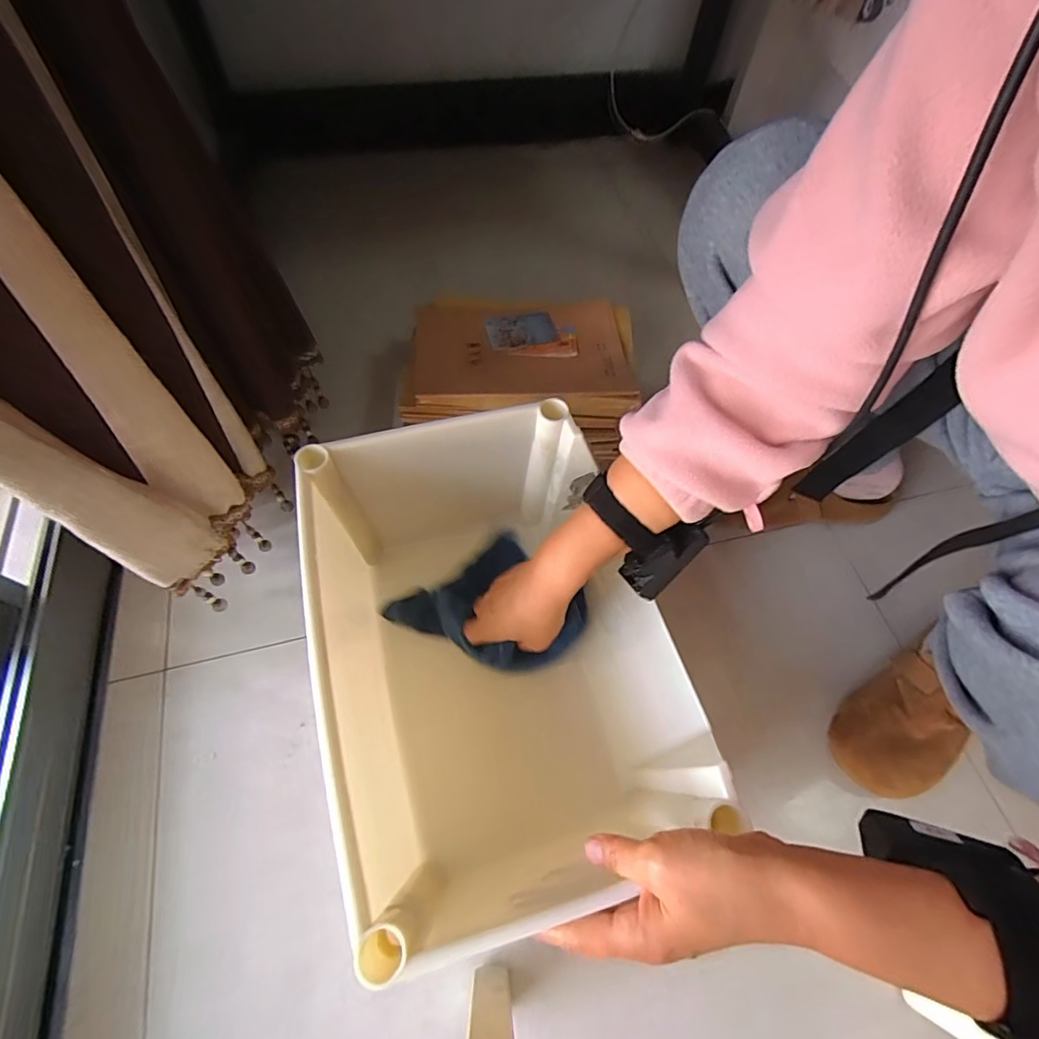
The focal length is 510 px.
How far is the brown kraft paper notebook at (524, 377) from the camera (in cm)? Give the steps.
Opposite edges: (412, 354), (629, 356)
True span ~ 26.7 cm
Apparent span = sqrt((629 - 412)**2 + (356 - 354)**2) = 217 px
Depth = focal length * true span / apparent span = 510 * 26.7 / 217 = 62.8 cm
